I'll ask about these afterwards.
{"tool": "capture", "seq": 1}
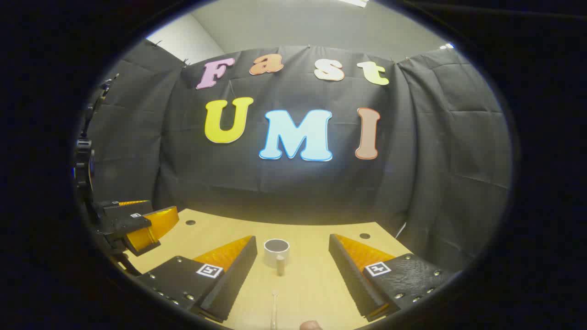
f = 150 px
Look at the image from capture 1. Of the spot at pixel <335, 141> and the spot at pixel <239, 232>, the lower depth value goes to the spot at pixel <239, 232>.
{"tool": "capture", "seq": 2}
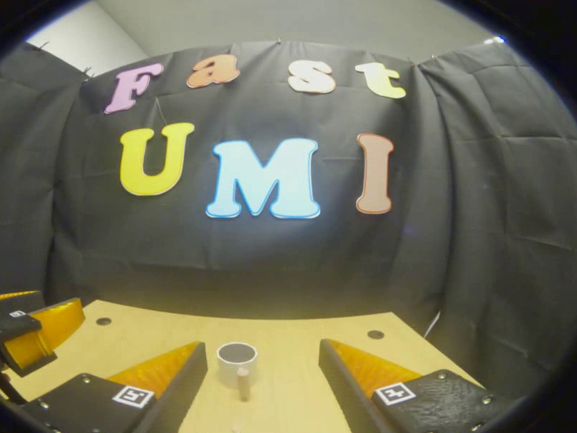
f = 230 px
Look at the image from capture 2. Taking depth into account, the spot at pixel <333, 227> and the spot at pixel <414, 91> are 83 cm apart.
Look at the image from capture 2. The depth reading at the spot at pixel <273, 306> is 71 cm.
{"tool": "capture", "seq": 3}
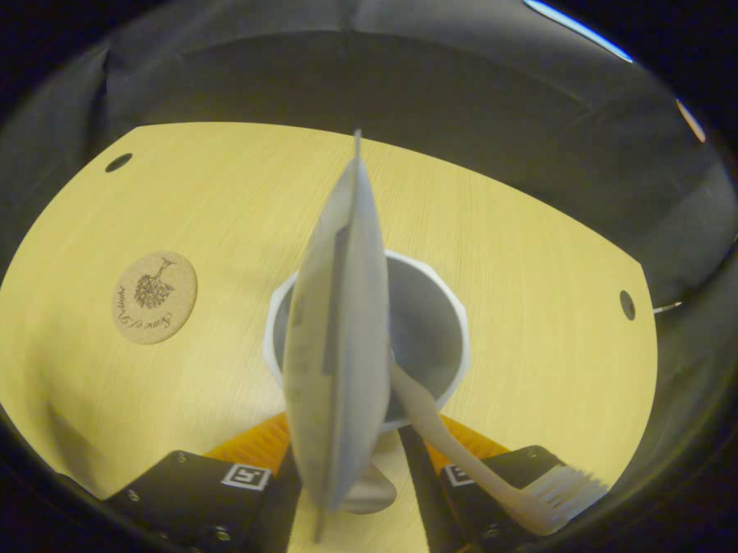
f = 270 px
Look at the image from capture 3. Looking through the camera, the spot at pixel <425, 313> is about 13 cm away.
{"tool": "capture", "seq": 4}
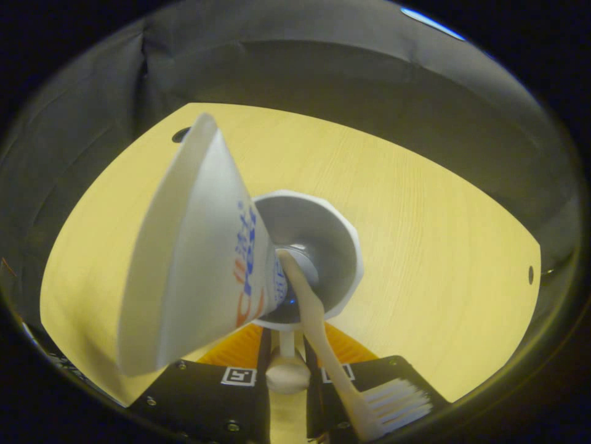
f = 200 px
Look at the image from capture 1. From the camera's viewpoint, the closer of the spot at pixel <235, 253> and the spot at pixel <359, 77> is the spot at pixel <235, 253>.
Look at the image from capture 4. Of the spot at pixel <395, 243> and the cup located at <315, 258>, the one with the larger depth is the spot at pixel <395, 243>.
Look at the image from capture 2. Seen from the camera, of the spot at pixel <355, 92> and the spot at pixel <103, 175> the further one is the spot at pixel <355, 92>.
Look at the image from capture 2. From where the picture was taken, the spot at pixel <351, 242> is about 74 cm away.
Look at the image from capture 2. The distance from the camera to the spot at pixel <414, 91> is 78 cm.
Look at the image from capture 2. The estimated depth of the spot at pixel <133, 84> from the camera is 75 cm.
